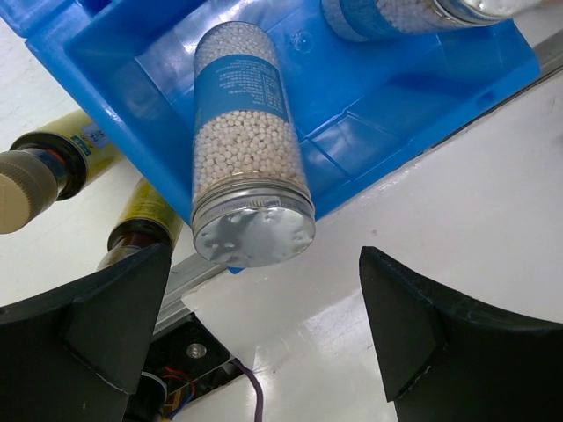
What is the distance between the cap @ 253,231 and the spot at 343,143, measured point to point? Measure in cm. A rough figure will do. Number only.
11
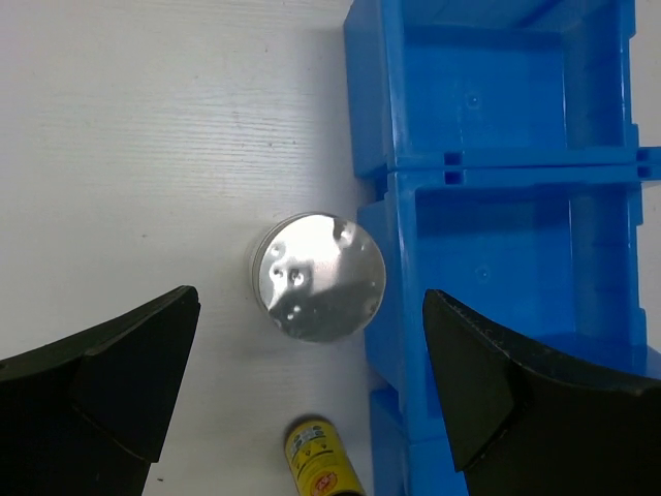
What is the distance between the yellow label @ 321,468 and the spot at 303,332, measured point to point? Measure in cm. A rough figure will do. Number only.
13
